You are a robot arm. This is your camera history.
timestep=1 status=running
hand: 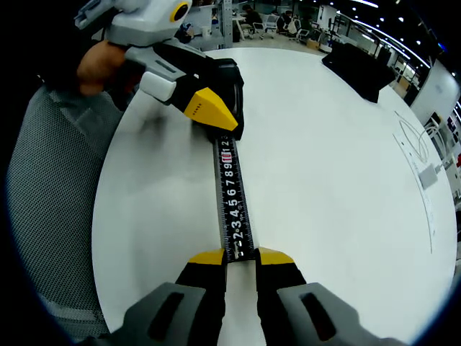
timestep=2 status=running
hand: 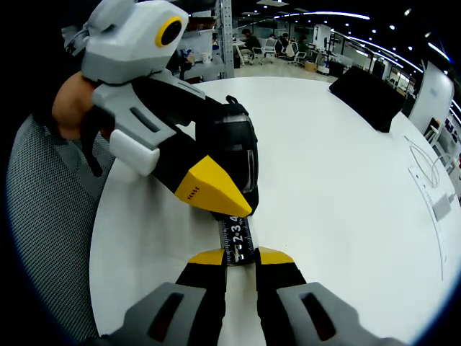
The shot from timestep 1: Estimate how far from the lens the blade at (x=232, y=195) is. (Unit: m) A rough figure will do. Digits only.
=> 0.13
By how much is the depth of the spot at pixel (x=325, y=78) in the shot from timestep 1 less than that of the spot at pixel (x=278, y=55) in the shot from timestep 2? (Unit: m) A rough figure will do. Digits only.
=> 3.39
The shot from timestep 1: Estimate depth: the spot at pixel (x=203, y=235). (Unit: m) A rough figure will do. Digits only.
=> 0.13
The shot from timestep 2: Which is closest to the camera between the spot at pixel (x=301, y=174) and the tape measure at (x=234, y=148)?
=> tape measure at (x=234, y=148)
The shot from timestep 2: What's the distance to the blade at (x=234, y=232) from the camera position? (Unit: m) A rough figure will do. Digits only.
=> 0.12
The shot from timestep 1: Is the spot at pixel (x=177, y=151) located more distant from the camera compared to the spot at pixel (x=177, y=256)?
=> yes
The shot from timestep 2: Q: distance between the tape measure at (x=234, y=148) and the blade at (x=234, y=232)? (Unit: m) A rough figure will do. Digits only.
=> 0.07
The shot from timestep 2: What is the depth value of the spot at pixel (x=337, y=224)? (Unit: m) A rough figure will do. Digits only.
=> 0.13
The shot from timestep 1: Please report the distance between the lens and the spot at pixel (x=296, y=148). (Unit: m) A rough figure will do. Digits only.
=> 0.18
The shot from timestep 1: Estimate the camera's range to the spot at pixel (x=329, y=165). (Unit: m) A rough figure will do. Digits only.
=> 0.16
